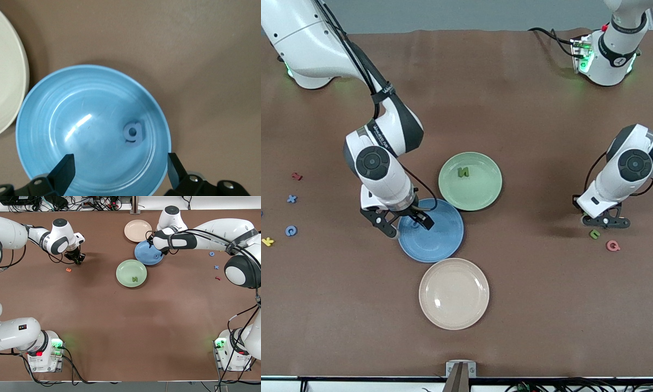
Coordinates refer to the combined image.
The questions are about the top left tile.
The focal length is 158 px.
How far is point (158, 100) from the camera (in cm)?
20.5
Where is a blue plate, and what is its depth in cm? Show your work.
Pixel: (74, 110)
Edge pixels: (15, 130), (169, 130)
Span in the image = 169 - 15 = 154 px
Actual span ≈ 19.5 cm
Distance = focal length × actual span / span in the image = 158 × 19.5 / 154 = 20.0 cm
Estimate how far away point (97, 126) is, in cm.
21.6
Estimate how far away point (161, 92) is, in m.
0.20
